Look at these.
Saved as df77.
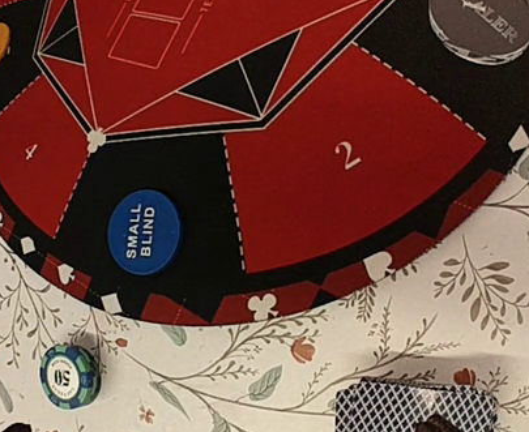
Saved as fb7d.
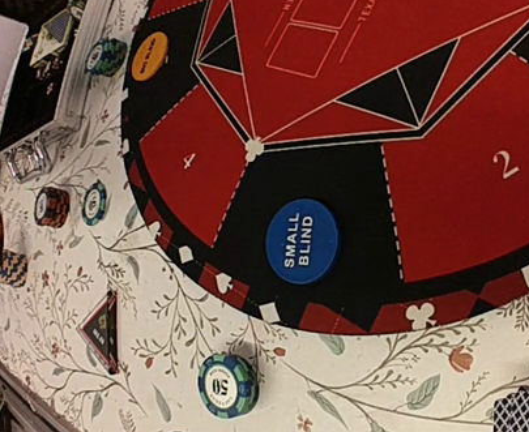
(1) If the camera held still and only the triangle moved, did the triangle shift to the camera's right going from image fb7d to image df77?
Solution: no
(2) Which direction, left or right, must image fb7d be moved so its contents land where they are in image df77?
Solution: left
